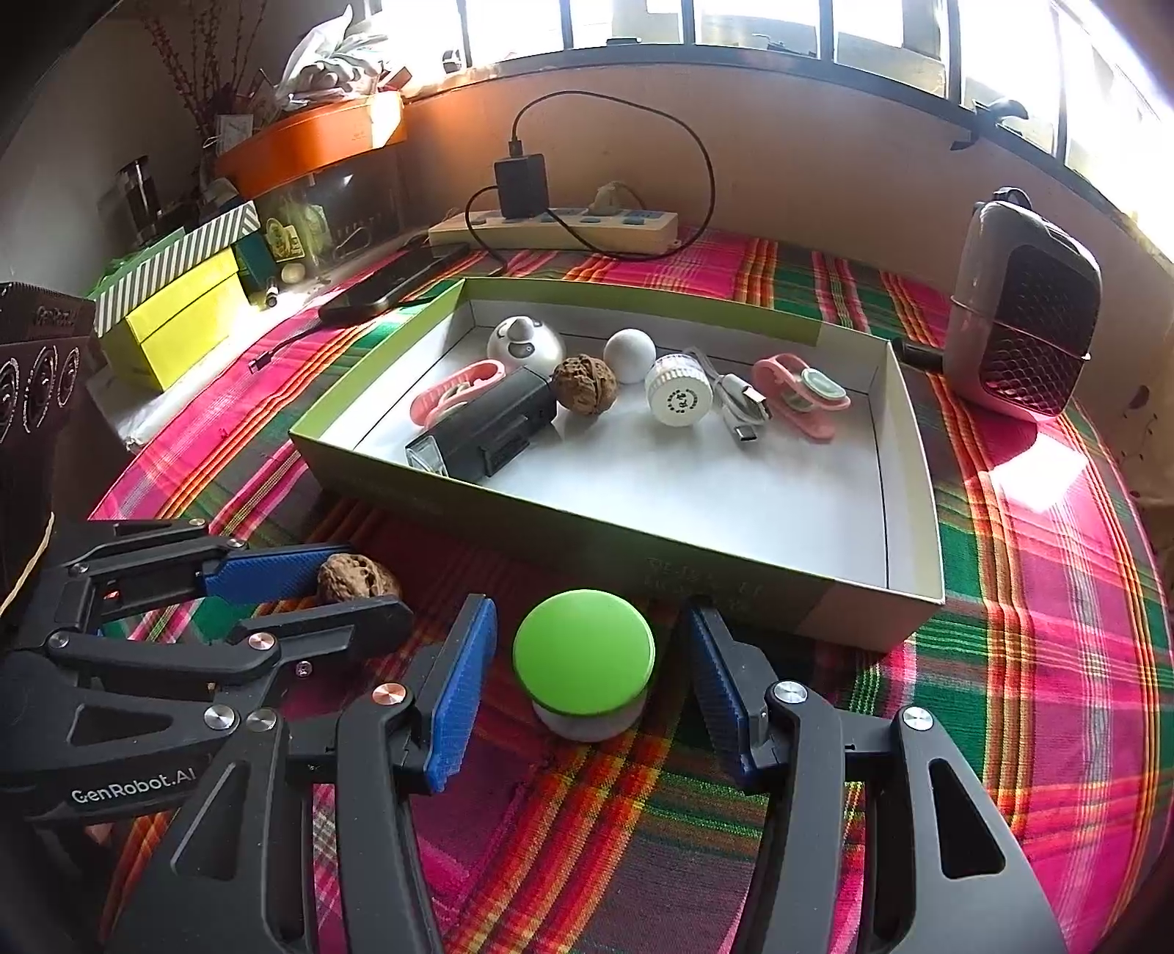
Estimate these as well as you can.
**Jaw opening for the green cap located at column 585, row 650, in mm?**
33 millimeters

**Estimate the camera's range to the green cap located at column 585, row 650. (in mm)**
100 millimeters

